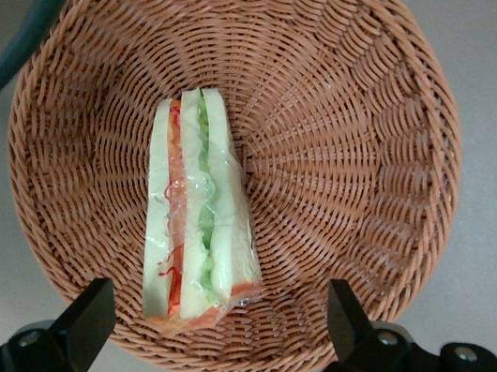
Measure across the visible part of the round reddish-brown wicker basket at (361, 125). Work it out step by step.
Physical size: about 29.4 cm
Edges: (9, 160), (459, 160)
Apparent size = 459 - 9 = 450 px
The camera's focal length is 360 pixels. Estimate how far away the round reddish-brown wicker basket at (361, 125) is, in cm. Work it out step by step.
Depth = focal length * physical size / apparent size = 360 * 29.4 / 450 = 23.5 cm
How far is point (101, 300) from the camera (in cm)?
13.6
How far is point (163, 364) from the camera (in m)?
0.257
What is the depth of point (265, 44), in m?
0.258
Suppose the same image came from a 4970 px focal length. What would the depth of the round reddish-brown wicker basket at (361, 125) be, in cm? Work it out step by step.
Depth = focal length * physical size / apparent size = 4970 * 29.4 / 450 = 324.7 cm
